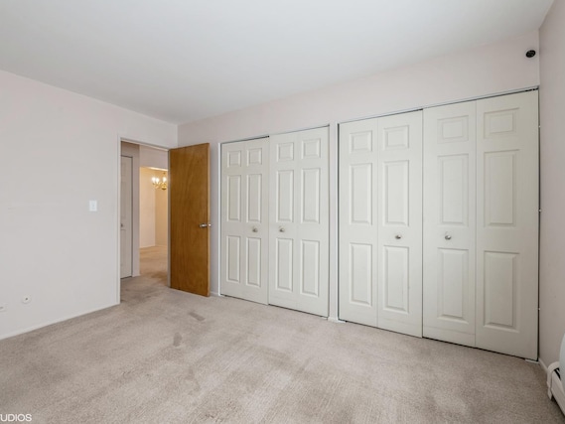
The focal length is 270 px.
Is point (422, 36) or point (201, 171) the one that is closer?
point (422, 36)

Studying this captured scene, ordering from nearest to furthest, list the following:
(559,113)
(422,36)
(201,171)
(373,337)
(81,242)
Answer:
(559,113) < (422,36) < (373,337) < (81,242) < (201,171)

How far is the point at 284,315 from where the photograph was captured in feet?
9.84

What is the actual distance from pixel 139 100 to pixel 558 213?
157 inches

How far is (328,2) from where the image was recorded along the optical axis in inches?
67.1

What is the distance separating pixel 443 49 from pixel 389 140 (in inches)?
31.6

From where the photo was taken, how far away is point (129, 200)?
15.5 feet

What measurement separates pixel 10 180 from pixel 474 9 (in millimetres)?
4027

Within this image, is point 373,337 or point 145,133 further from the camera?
point 145,133

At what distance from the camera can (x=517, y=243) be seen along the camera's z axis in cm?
215

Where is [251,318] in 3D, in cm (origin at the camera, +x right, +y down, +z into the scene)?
(-35, 117, 290)

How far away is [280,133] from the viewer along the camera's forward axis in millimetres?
3188

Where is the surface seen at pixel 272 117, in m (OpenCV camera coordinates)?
(-0.13, -1.15, 3.24)

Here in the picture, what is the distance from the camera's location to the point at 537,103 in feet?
6.86

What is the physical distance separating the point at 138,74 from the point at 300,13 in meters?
1.68

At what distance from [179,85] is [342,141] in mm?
1822

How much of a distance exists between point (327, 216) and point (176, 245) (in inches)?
91.3

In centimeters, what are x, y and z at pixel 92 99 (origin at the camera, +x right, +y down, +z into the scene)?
(-226, -133, 304)

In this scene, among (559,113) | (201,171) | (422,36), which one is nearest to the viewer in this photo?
(559,113)

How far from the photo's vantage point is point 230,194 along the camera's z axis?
360cm

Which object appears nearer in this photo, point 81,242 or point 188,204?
point 81,242

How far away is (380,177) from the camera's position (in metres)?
2.63

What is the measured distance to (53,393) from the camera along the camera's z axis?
1.64m
